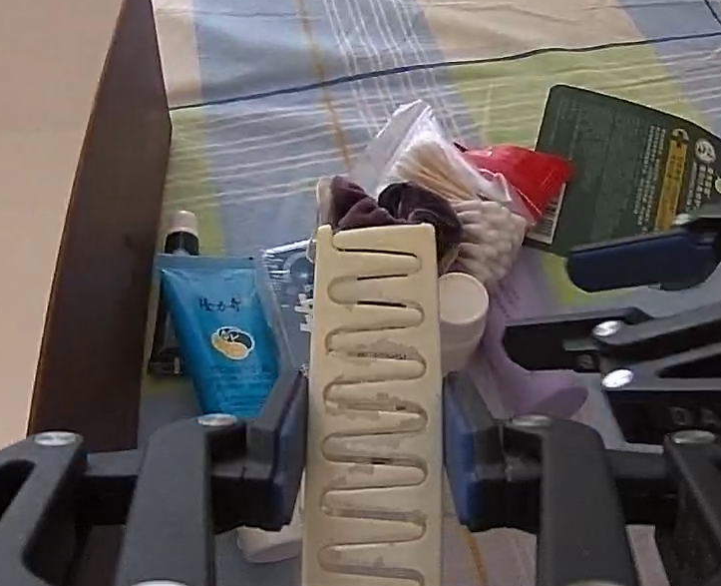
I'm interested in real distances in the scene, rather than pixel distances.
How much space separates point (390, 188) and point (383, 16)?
0.187 metres

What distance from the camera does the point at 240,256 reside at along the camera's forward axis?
35.2 cm

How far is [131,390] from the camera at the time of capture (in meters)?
0.290

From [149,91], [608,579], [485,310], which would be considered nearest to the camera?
[608,579]

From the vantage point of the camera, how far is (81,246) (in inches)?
8.67

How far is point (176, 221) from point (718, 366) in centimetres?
25.5

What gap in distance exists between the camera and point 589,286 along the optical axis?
25.7 centimetres

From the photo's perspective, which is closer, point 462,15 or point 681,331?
point 681,331

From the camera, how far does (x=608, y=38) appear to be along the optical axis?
1.479 ft

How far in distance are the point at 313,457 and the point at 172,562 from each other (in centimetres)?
6.4

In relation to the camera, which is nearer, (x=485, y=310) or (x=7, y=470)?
(x=7, y=470)

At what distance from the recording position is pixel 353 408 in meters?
0.139

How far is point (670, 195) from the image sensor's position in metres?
0.354

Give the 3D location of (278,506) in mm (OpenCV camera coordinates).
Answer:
(-12, 32, 108)

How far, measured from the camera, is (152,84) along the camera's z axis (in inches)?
12.89

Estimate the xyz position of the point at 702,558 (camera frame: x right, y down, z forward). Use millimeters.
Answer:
(38, 31, 74)

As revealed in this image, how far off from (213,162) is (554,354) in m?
0.222

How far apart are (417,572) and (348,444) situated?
0.088ft

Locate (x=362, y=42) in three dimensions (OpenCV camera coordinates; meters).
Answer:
(0.001, -0.152, 0.435)

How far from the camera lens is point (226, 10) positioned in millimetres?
448

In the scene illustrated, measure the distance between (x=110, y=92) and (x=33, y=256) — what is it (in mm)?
127

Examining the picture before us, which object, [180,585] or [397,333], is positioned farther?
[397,333]

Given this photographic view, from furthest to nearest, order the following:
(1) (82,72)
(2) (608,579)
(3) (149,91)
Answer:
(1) (82,72), (3) (149,91), (2) (608,579)
